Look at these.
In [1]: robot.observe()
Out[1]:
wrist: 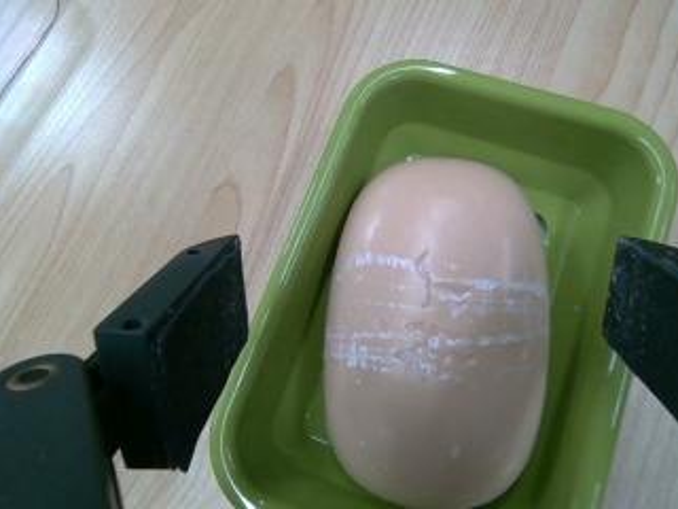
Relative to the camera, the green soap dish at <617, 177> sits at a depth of 12.2 cm.
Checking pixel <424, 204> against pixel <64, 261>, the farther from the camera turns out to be pixel <64, 261>.
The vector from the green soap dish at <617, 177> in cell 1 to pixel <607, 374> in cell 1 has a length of 5.5 cm.
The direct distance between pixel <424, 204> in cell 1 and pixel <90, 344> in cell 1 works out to 13.1 cm.
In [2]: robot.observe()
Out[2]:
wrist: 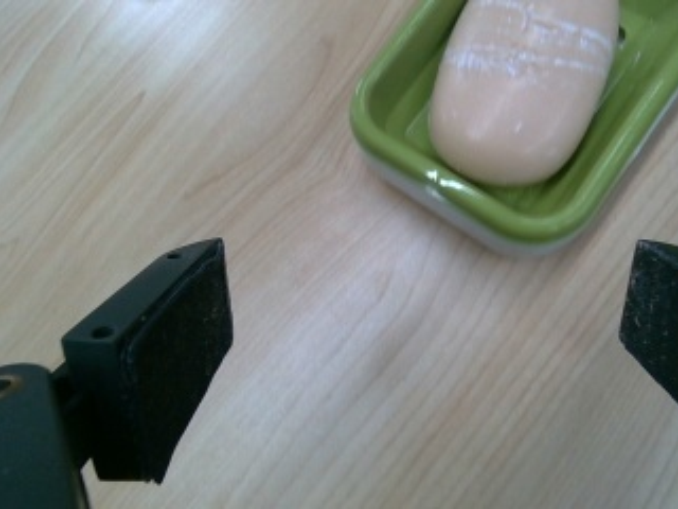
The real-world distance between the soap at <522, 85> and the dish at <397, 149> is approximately 4.7 cm.
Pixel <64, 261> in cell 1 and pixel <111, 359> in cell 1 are 13.1 cm apart.
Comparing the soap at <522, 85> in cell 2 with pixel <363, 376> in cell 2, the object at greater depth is pixel <363, 376> in cell 2.
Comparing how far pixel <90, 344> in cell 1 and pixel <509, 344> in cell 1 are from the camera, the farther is pixel <90, 344> in cell 1.
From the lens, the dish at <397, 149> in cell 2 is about 15.9 cm away.
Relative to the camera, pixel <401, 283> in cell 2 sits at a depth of 18.2 cm.
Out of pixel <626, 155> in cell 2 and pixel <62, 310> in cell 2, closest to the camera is pixel <626, 155> in cell 2.
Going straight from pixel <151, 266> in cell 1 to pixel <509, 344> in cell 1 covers 12.7 cm.
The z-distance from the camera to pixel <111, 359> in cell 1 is 6.7 cm.
